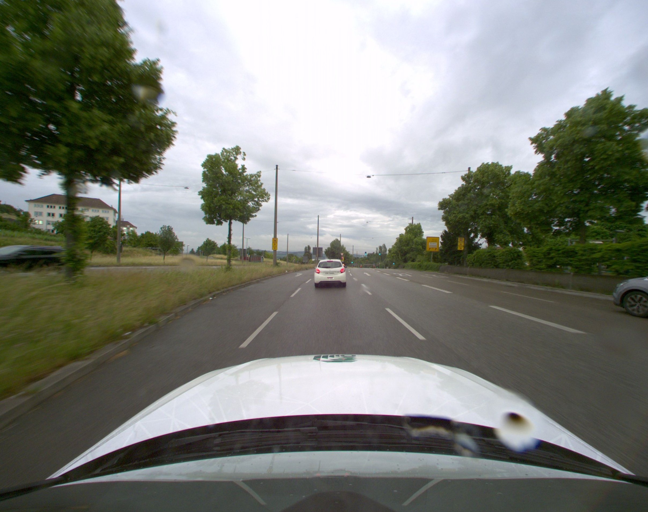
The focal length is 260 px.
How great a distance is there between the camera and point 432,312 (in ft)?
23.6

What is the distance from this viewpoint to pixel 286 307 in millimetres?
8186

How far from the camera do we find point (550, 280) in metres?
14.1

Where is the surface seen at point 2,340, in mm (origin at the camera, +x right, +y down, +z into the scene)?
(-4439, 1148, 3733)

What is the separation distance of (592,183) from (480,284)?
8.54 m

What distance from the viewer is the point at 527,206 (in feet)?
52.1

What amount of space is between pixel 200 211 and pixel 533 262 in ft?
70.4

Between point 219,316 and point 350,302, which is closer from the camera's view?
point 219,316

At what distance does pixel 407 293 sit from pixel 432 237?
2770 centimetres

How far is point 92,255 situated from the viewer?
8337 millimetres

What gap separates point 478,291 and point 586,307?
3.70 meters

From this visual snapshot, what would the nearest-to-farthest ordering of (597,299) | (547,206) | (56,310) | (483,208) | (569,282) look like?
(56,310), (597,299), (569,282), (547,206), (483,208)

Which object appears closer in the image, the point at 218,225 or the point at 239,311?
the point at 239,311

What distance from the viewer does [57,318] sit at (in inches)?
181

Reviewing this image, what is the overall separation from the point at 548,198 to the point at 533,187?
155 centimetres

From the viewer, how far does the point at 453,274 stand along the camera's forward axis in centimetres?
2434

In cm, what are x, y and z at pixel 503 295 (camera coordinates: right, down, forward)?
(745, 163, 1060)

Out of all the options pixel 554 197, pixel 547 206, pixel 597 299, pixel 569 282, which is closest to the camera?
pixel 597 299

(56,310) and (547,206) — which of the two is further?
(547,206)

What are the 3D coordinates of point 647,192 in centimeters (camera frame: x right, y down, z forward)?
(1739, -335, 1349)

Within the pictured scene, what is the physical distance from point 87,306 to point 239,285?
842 cm

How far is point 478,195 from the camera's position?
25.3 meters

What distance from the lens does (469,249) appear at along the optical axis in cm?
2805
